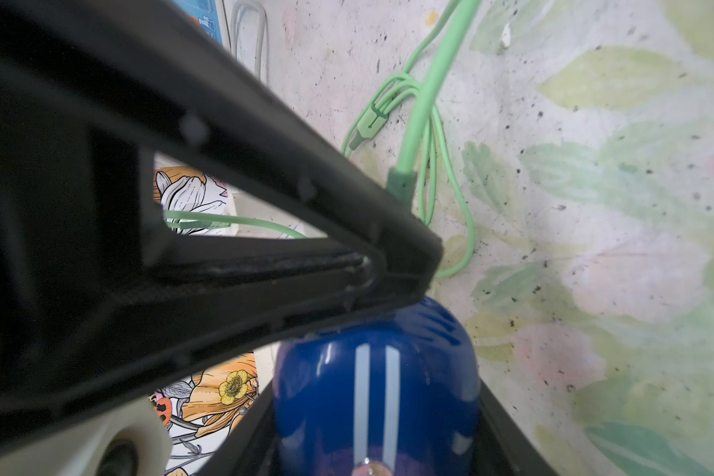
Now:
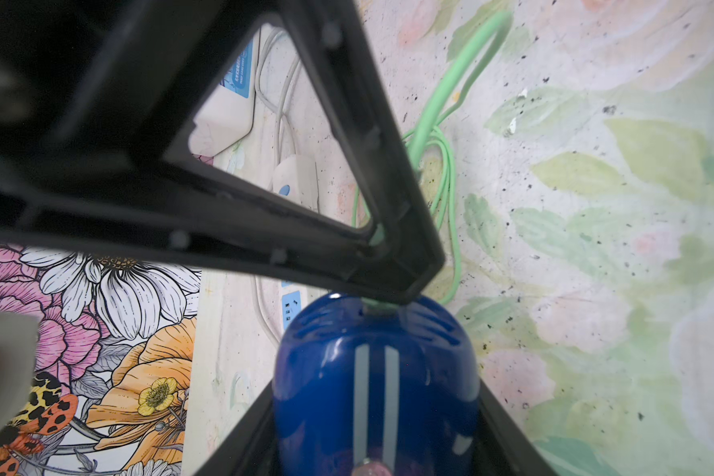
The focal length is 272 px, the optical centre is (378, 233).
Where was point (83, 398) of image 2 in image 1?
[174, 399]
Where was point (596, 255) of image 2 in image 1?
[646, 190]
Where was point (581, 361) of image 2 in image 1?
[638, 332]
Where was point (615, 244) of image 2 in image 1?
[675, 169]
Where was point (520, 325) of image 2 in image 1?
[551, 295]
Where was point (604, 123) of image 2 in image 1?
out of view
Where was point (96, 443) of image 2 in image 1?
[196, 432]
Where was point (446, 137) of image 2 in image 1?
[427, 77]
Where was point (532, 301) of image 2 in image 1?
[563, 264]
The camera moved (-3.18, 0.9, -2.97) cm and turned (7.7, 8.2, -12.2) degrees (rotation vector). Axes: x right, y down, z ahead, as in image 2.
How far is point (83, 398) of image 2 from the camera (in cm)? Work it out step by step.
In image 1: (174, 399)
Lens distortion: small, but non-square pixels can throw off triangulation
Depth ≈ 44.5 cm
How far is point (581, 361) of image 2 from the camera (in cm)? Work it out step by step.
In image 1: (638, 332)
Lens distortion: small, but non-square pixels can throw off triangulation
Depth ≈ 14.8 cm
